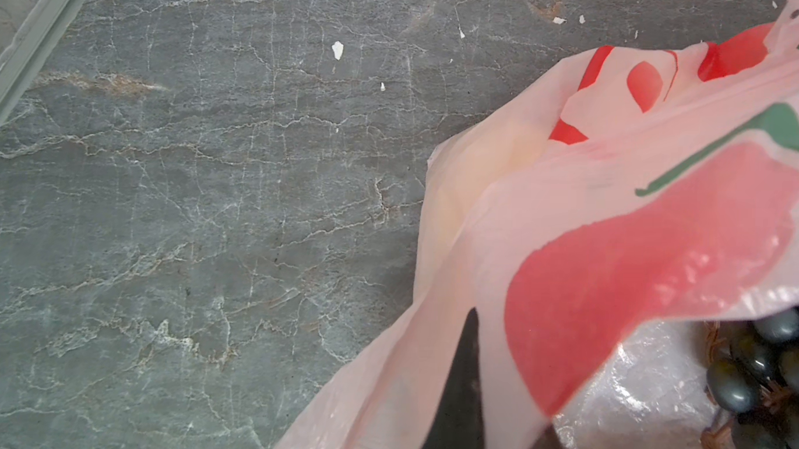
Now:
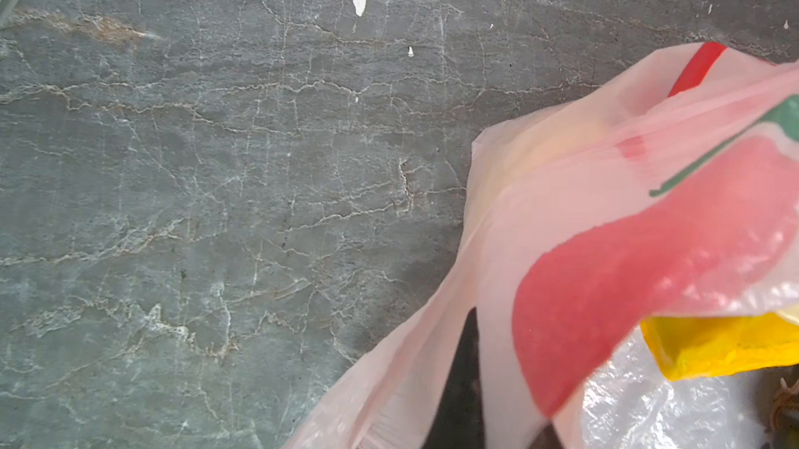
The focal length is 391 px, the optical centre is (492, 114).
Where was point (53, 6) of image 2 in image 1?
[74, 68]
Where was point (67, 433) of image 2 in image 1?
[85, 441]
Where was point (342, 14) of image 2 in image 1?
[323, 58]
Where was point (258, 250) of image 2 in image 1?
[253, 266]
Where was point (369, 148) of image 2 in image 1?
[349, 171]
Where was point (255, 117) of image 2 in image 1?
[249, 151]
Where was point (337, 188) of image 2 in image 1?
[322, 207]
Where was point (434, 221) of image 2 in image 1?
[407, 230]
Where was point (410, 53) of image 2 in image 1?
[382, 88]
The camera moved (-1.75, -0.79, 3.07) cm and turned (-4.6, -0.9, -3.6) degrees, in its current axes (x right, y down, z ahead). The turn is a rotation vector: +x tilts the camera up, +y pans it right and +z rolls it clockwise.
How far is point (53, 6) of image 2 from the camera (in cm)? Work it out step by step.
In image 1: (74, 68)
Lens distortion: small
Corrected for the turn = (74, 68) rotated by (4.6, 0.9, 3.6) degrees = (85, 11)
Disparity in x = 85 - 53 = 32 px
Pixels from centre = 85 - 492 = -407 px
Depth = (focal length * move right - pixels from centre * move ahead) / disparity = (391 * (-1.75) - (-407) * 3.07) / 32 = (-684.25 - (-1249.49)) / 32 = 565.24 / 32 = 17.7 cm
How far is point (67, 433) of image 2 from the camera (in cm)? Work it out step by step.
In image 1: (85, 441)
Lens distortion: small, but non-square pixels can throw off triangulation
Depth by eye ~ 14.9 cm
